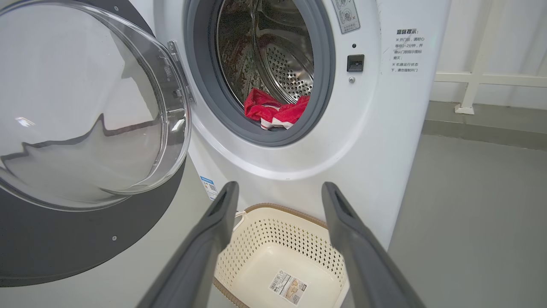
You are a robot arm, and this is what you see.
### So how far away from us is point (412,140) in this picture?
Somewhere near 29.1 cm.

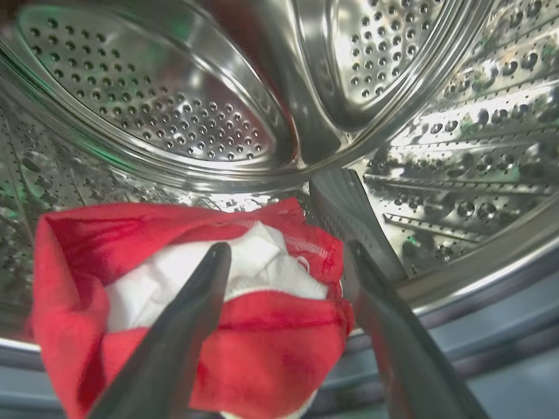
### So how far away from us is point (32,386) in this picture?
Somewhere near 12.2 cm.

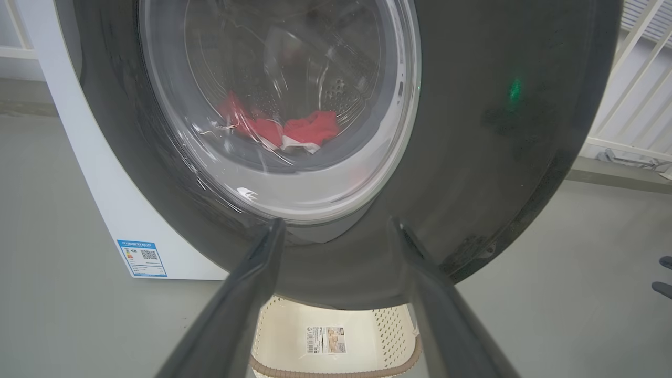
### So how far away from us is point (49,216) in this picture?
Somewhere near 64.1 cm.

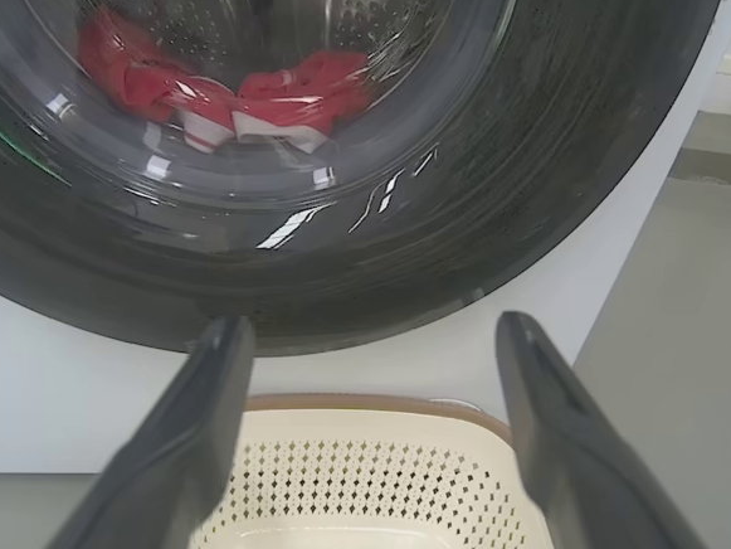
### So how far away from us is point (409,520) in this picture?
Somewhere near 58.6 cm.

